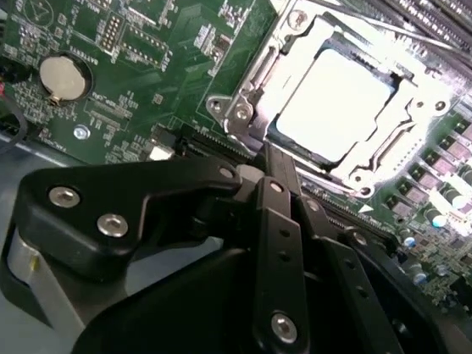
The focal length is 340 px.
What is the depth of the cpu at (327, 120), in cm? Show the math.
True span ≈ 4.5 cm
Endpoints: (308, 150), (363, 67)
Apparent span = √((363 - 308)² + (150 - 67)²) = 100 px
Distance = focal length · true span / apparent span = 340 · 4.5 / 100 = 15.3 cm
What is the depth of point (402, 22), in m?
0.144
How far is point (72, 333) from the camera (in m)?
0.067
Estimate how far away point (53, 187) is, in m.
0.076
